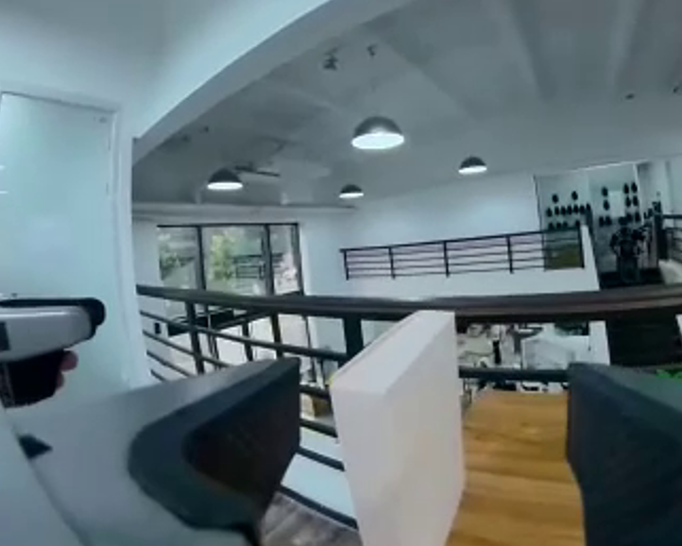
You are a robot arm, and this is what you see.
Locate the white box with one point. (400, 455)
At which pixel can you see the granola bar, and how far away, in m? Not in the image.
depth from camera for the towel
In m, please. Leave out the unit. Not in this picture.
